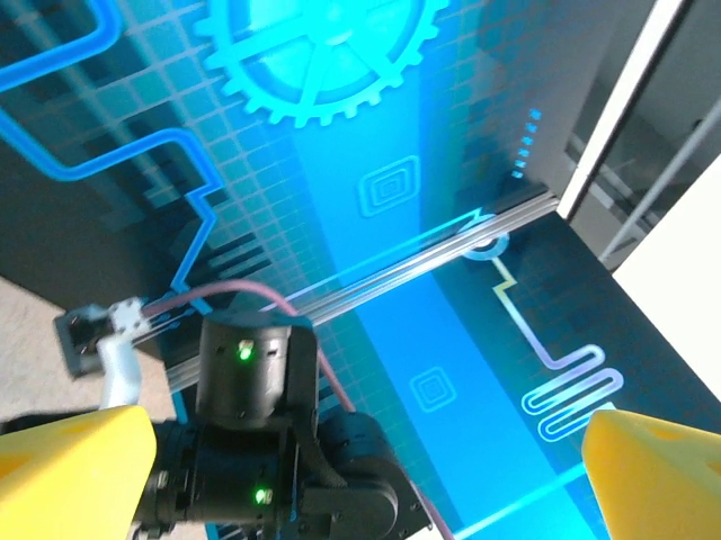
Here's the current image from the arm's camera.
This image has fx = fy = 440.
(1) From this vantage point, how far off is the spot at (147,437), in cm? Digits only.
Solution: 9.1
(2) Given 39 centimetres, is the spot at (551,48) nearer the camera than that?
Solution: No.
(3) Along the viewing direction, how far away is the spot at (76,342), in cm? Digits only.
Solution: 25.5
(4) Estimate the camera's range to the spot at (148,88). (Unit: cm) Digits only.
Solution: 43.8
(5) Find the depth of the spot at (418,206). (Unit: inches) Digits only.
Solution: 33.1
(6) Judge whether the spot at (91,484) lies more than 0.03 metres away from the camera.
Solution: Yes.
